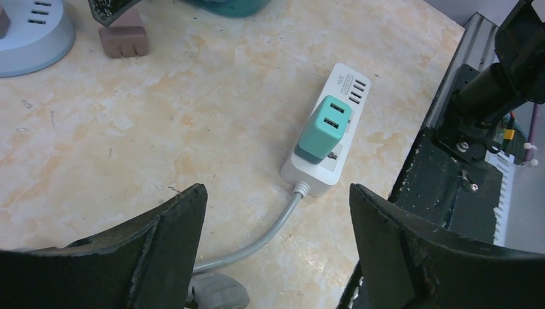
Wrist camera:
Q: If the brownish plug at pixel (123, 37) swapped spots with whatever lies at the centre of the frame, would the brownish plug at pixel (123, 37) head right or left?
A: Right
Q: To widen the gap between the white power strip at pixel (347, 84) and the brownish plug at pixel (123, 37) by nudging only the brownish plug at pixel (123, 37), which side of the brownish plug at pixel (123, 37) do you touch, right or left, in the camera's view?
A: Right
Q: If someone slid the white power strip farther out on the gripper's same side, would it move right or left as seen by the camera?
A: Right
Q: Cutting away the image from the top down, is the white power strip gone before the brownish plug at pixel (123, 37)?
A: No
